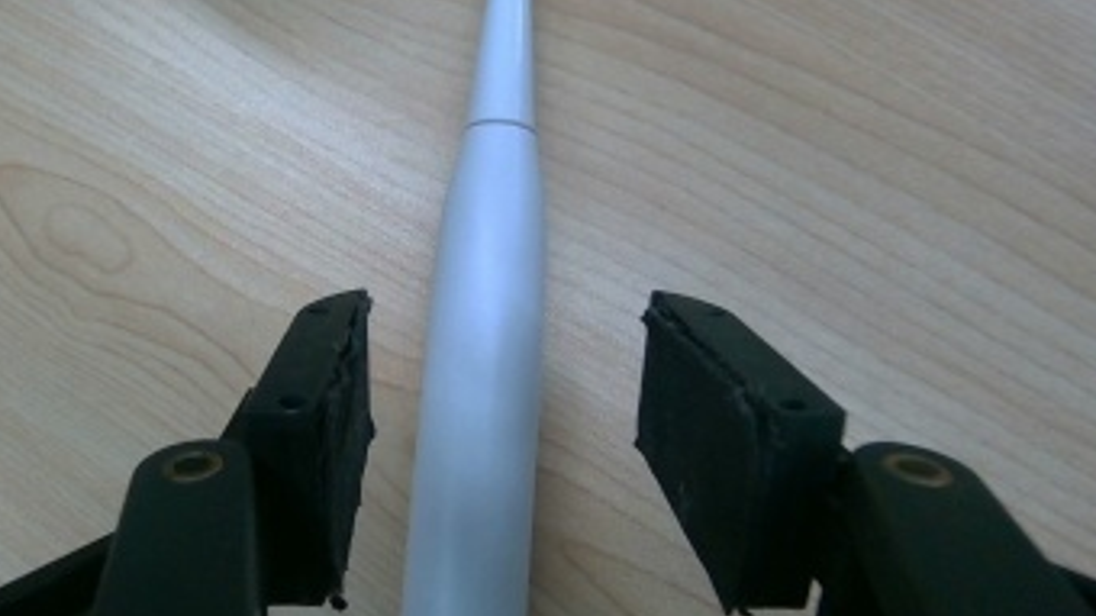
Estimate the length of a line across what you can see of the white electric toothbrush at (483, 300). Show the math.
Real size ≈ 2.3 cm
Edges: (434, 298), (544, 304)
Size in the image = √((544 - 434)² + (304 - 298)²) = 110 px
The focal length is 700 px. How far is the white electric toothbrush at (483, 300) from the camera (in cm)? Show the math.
Distance from the camera = focal length · real size / size in the image = 700 · 2.3 / 110 = 14.6 cm
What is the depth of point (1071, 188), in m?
0.156
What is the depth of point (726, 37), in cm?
16.7
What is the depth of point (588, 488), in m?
0.154
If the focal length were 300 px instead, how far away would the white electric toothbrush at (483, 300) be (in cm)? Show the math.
Distance from the camera = focal length · real size / size in the image = 300 · 2.3 / 110 = 6.3 cm
